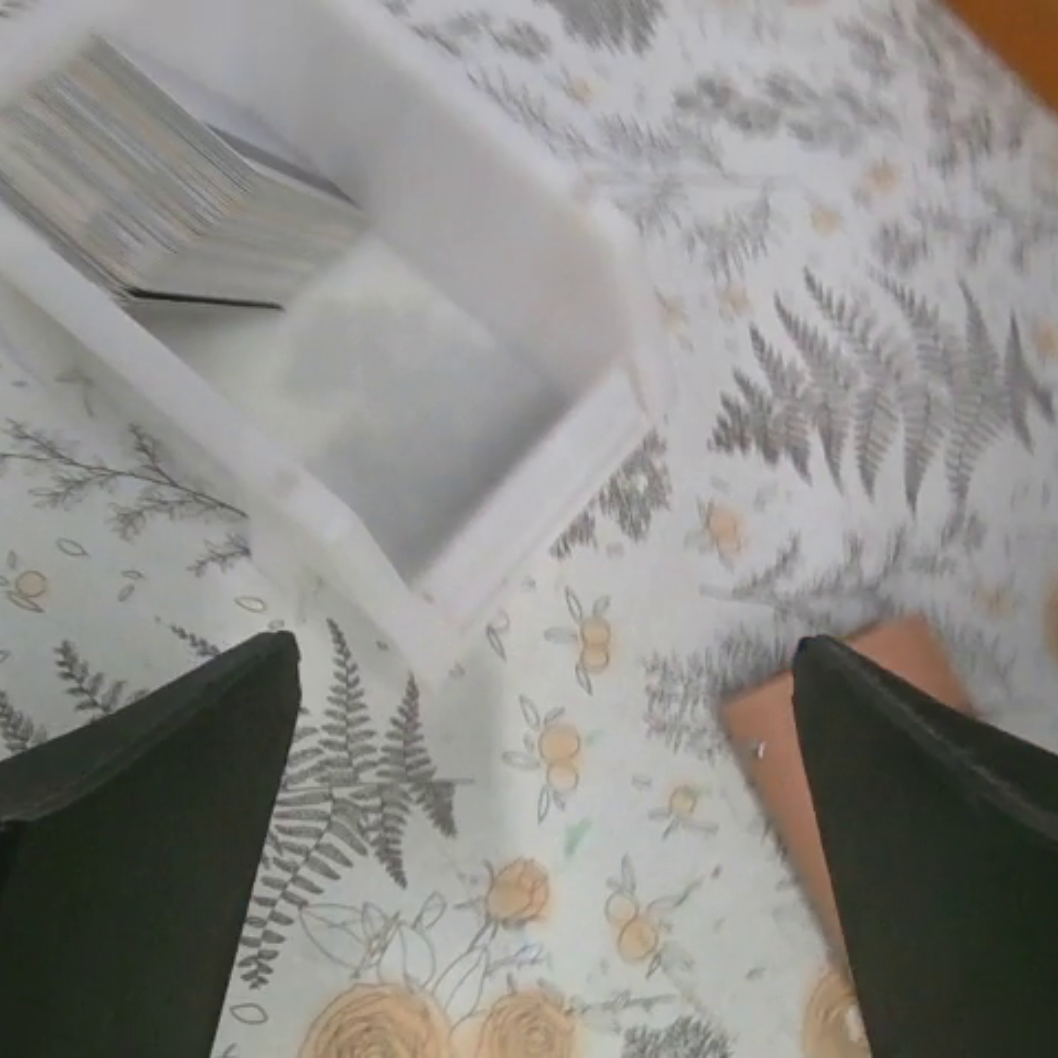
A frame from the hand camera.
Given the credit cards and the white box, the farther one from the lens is the white box.
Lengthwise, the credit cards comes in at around 92 millimeters.
